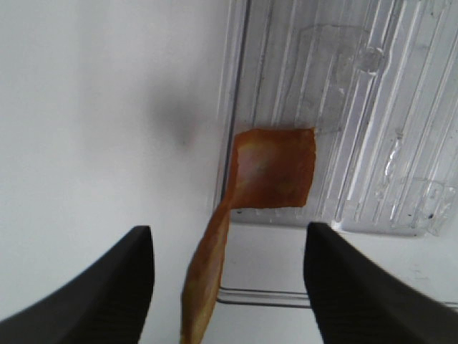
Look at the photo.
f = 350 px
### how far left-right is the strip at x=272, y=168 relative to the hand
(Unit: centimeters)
Right 2.3 cm

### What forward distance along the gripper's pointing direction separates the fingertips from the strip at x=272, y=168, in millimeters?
61 mm

